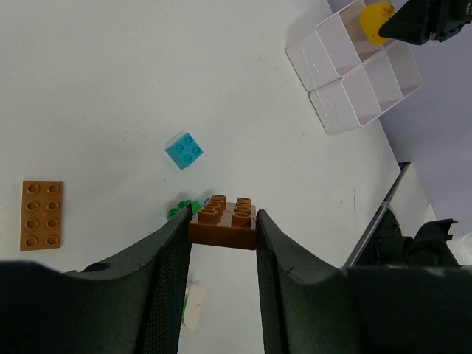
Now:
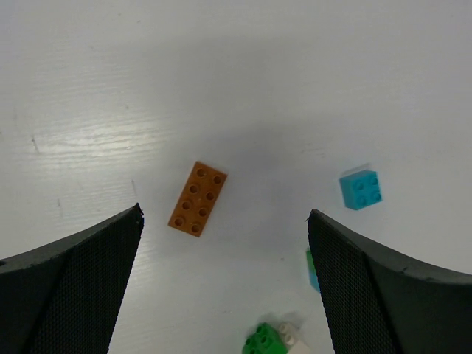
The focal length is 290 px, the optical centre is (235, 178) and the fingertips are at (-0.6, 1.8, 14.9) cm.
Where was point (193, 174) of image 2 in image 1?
[25, 193]
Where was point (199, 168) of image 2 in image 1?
[29, 185]
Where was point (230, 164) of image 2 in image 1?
[61, 171]
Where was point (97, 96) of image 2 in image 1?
out of view
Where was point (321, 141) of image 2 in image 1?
[136, 125]
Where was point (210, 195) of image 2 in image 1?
[52, 204]
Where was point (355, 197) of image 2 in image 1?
[181, 157]
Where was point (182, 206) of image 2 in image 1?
[27, 225]
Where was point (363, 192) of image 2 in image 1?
[185, 151]
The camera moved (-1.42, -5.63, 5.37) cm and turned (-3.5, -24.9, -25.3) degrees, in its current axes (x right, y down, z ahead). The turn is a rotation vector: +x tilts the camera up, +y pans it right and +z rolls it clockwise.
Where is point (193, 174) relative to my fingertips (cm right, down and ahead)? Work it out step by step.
In image 1: (25, 193)
Lens distortion: small
With the camera's turn undone = (25, 193) rotated by (3.5, 24.9, 25.3) degrees = (189, 123)
Disparity in y = 123 - 174 = -51 px
Pixels from centre = 123 - 178 = -55 px
Depth = (focal length * move down - pixels from centre * move ahead) / disparity = (290 * (-5.63) - (-55) * 5.37) / (-51) = (-1632.7 - (-295.35)) / (-51) = -1337.35 / (-51) = 26.2 cm
Right of the camera = (x - centre x) * depth / focal length = (193 - 235) * 26.2 / 290 = -3.8 cm
Down from the camera = (y - centre y) * depth / focal length = (174 - 178) * 26.2 / 290 = -0.4 cm
Offset = (right, down, depth) - fingertips = (-3.8, -0.4, 26.2) - (-0.6, 1.8, 14.9) = (-3.2, -2.2, 11.3) cm
Would closing now pinch that exact spot? no
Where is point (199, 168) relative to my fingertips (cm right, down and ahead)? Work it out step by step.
In image 1: (29, 185)
Lens distortion: small
With the camera's turn undone = (29, 185) rotated by (3.5, 24.9, 25.3) degrees = (194, 118)
Disparity in y = 118 - 168 = -50 px
Pixels from centre = 118 - 178 = -60 px
Depth = (focal length * move down - pixels from centre * move ahead) / disparity = (290 * (-5.63) - (-60) * 5.37) / (-50) = (-1632.7 - (-322.2)) / (-50) = -1310.5 / (-50) = 26.2 cm
Right of the camera = (x - centre x) * depth / focal length = (199 - 235) * 26.2 / 290 = -3.3 cm
Down from the camera = (y - centre y) * depth / focal length = (168 - 178) * 26.2 / 290 = -0.9 cm
Offset = (right, down, depth) - fingertips = (-3.3, -0.9, 26.2) - (-0.6, 1.8, 14.9) = (-2.7, -2.7, 11.3) cm
Would closing now pinch that exact spot? no
